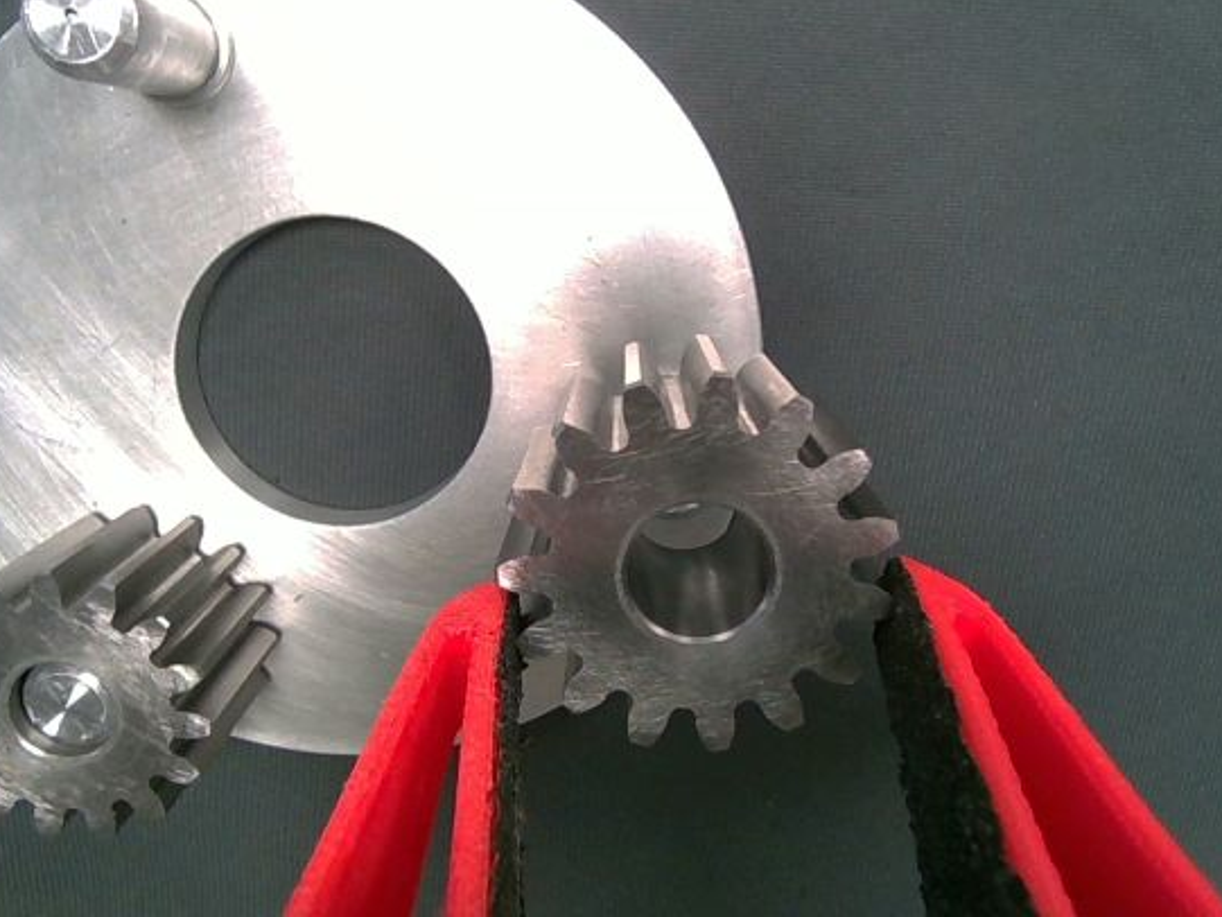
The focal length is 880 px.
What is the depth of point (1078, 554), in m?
0.15
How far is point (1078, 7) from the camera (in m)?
0.13
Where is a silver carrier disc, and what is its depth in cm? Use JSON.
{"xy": [416, 91], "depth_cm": 12.8}
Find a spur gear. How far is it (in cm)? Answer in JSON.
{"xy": [696, 543], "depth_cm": 10.7}
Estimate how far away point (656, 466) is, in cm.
8.5
